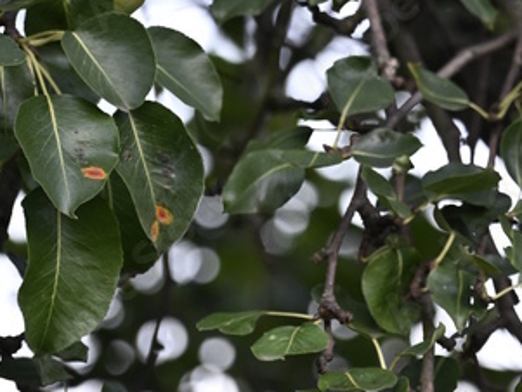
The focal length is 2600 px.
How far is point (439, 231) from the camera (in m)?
1.340
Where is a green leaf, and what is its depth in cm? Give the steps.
Position in the image: (68, 271)
Edge pixels: (54, 351), (92, 200)
Span in pixels = √((92 - 54)² + (351 - 200)²) = 156 px
Physical span ≈ 7.6 cm
Distance = focal length × physical span / span in pixels = 2600 × 7.6 / 156 = 126.7 cm
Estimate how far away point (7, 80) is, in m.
1.293
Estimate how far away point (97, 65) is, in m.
1.281
